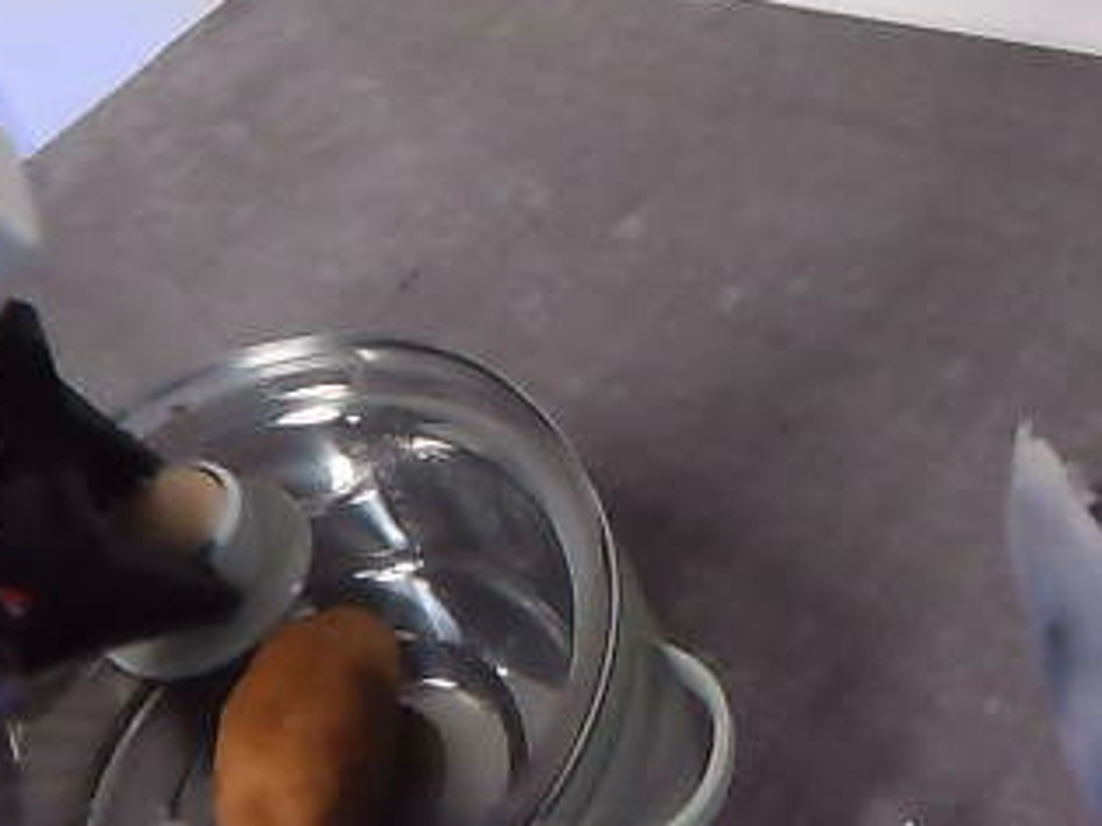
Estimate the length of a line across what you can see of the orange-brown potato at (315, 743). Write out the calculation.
True size ~ 5.7 cm
Endpoints: (222, 715), (389, 766)
Size in pixels = sqrt((389 - 222)**2 + (766 - 715)**2) = 175 px
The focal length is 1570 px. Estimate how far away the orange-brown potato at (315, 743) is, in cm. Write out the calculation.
Depth = focal length * true size / size in pixels = 1570 * 5.7 / 175 = 51.1 cm
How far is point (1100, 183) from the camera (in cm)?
74.4
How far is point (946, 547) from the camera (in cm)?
61.6
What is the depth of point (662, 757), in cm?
47.4
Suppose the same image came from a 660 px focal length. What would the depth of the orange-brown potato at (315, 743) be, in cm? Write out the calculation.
Depth = focal length * true size / size in pixels = 660 * 5.7 / 175 = 21.5 cm
